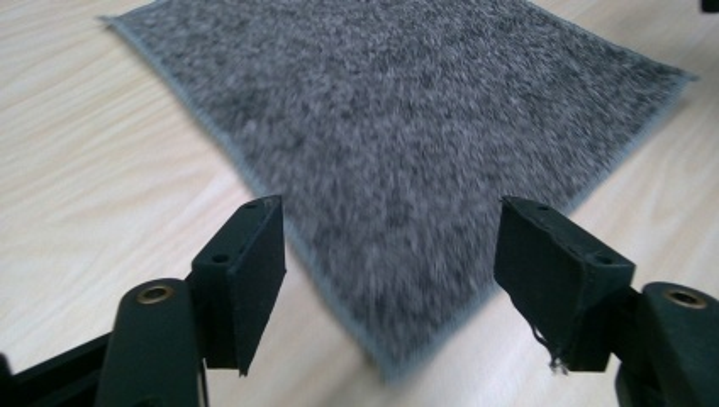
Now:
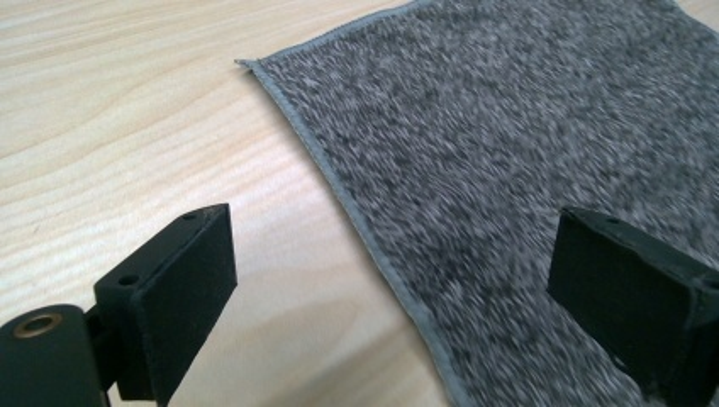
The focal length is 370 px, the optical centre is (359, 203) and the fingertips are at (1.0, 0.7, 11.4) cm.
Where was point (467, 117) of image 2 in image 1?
[269, 32]
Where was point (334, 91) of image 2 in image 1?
[168, 26]
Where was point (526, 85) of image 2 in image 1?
[318, 10]
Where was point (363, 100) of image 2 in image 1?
[191, 30]
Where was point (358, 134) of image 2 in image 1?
[189, 50]
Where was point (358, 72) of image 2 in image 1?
[190, 15]
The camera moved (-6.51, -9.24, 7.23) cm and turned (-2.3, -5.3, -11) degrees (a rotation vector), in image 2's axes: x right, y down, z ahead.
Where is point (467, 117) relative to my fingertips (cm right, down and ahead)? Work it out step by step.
Match in image 1: (269, 32)
Lens distortion: small
Without the rotation = (269, 32) rotated by (2.3, 5.3, 11) degrees = (339, 5)
Shift in x = 339 - 467 = -128 px
Pixels from centre = 339 - 359 = -20 px
Depth = (focal length * move right - pixels from centre * move ahead) / shift = (370 * (-6.51) - (-20) * 7.23) / (-128) = (-2408.7 - (-144.6)) / (-128) = -2264.1 / (-128) = 17.7 cm
Right of the camera = (x - centre x) * depth / focal length = (467 - 359) * 17.7 / 370 = 5.2 cm
Down from the camera = (y - centre y) * depth / focal length = (117 - 203) * 17.7 / 370 = -4.1 cm
Offset = (right, down, depth) - fingertips = (5.2, -4.1, 17.7) - (1.0, 0.7, 11.4) = (4.2, -4.8, 6.3) cm
If I closed now, would that point be between the fingertips? no
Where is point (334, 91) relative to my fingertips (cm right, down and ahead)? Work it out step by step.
Match in image 1: (168, 26)
Lens distortion: small
Without the rotation = (168, 26) rotated by (2.3, 5.3, 11) degrees = (243, -15)
Shift in y = -15 - 91 = -106 px
Pixels from centre = -15 - 203 = -218 px
Depth = (focal length * move down - pixels from centre * move ahead) / shift = (370 * (-9.24) - (-218) * 7.23) / (-106) = (-3418.8 - (-1576.14)) / (-106) = -1842.66 / (-106) = 17.4 cm
Right of the camera = (x - centre x) * depth / focal length = (334 - 359) * 17.4 / 370 = -1.2 cm
Down from the camera = (y - centre y) * depth / focal length = (91 - 203) * 17.4 / 370 = -5.3 cm
Offset = (right, down, depth) - fingertips = (-1.2, -5.3, 17.4) - (1.0, 0.7, 11.4) = (-2.2, -6.0, 6.0) cm
If I closed now, would that point be between the fingertips? no
